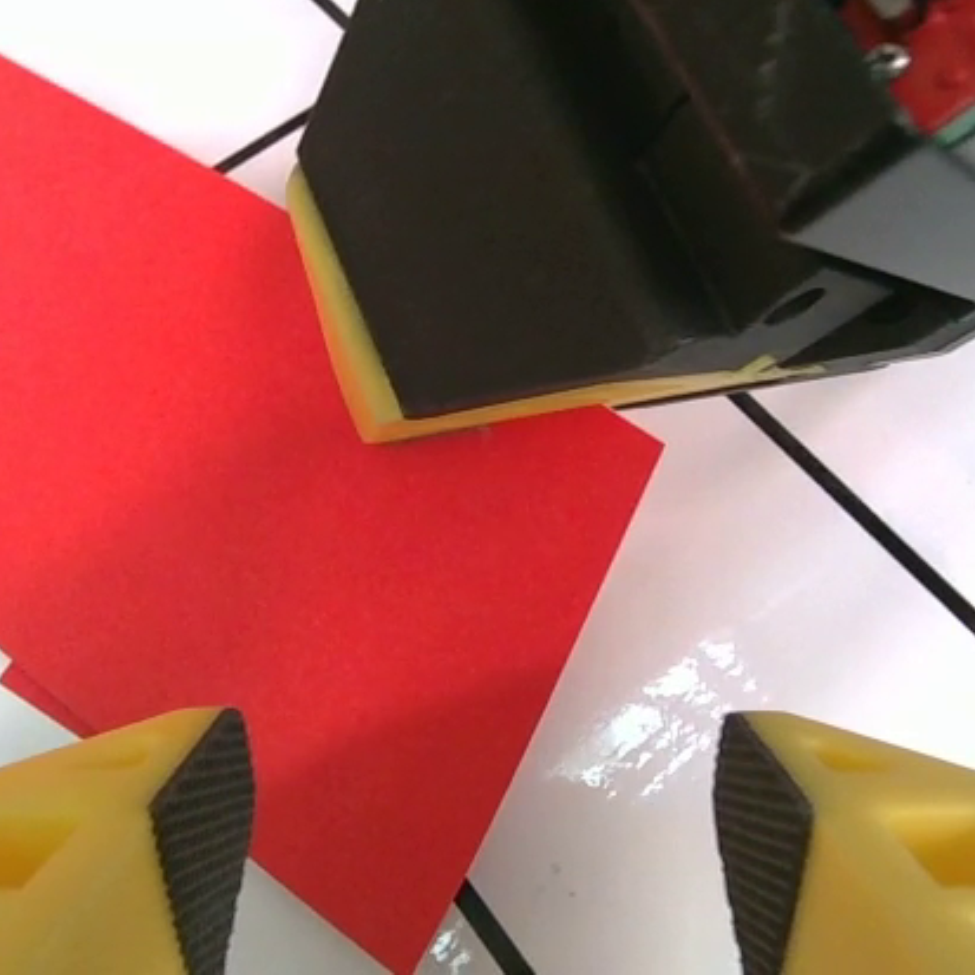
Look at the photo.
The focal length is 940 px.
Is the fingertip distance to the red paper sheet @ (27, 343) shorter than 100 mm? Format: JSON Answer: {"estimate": false}
